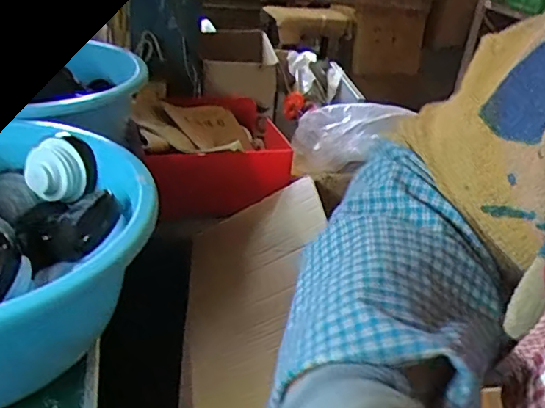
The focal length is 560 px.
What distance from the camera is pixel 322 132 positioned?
1122 millimetres

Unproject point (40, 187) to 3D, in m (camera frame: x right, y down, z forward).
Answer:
(-0.244, -0.017, 0.589)

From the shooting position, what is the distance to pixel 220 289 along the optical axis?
0.76m

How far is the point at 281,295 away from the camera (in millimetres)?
689

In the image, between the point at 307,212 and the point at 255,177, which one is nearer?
the point at 307,212

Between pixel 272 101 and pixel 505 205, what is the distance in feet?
3.91

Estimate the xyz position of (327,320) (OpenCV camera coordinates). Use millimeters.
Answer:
(23, 49, 236)

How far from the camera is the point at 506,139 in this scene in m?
0.26

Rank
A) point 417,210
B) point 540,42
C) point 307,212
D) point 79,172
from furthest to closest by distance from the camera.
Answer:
point 307,212 → point 79,172 → point 417,210 → point 540,42

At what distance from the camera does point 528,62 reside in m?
0.26

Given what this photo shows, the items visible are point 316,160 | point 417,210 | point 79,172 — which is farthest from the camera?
point 316,160

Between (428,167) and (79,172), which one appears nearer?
(428,167)

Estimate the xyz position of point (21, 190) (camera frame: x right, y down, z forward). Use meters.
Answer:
(-0.274, -0.015, 0.609)

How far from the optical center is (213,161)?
92.0cm

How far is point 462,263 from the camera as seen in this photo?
27.5 cm

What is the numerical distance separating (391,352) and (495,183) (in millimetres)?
107

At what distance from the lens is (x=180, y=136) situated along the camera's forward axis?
3.132ft

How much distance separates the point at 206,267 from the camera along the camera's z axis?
826mm

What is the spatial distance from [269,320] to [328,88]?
1003 millimetres

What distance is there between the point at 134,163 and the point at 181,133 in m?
0.40

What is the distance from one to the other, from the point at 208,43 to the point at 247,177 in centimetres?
39.1

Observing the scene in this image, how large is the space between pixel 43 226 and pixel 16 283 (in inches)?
4.30

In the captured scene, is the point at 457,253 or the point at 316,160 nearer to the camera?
the point at 457,253
